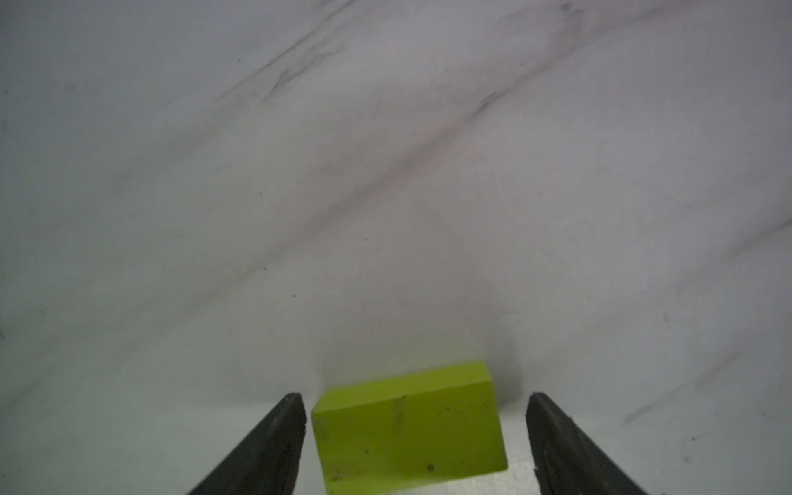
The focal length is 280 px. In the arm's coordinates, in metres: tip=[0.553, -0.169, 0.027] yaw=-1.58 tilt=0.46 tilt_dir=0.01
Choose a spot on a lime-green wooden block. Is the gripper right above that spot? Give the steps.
Lime-green wooden block: pixel (408, 428)
Going straight down, the gripper lands at: (410, 406)
Offset right in the image: about -0.001 m
Offset up in the image: about -0.001 m
Image right, in the arm's axes = (cos(yaw), sin(yaw)) = (cos(-1.58), sin(-1.58)) = (-0.009, -1.000)
Image up, in the arm's axes = (-sin(yaw), cos(yaw)) = (1.000, -0.009)
Move = offset right * image right + offset up * image up = -0.001 * (-0.009, -1.000) + (-0.001) * (1.000, -0.009) = (-0.001, 0.001) m
New position = tip + move = (0.553, -0.169) + (-0.001, 0.001) = (0.552, -0.168) m
Length of the move = sqrt((-0.001)^2 + 0.001^2) = 0.001 m
Lined up (within 0.02 m)? 0.001 < 0.02, so yes
